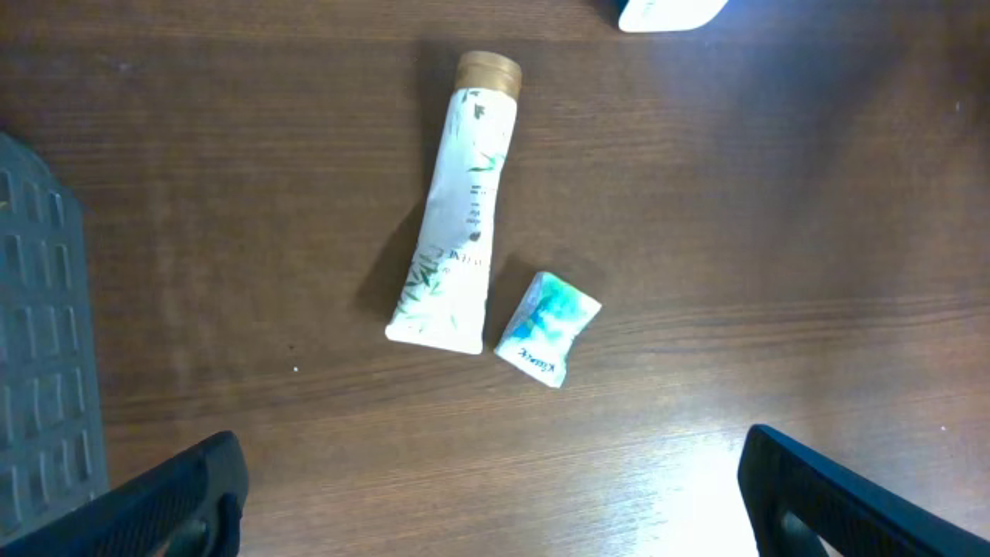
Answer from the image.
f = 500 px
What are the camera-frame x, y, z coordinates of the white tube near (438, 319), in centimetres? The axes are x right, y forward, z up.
(-4.1, 35.4, -2.8)
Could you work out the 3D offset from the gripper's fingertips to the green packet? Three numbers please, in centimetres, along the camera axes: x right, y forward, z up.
(4.3, 26.9, 1.1)
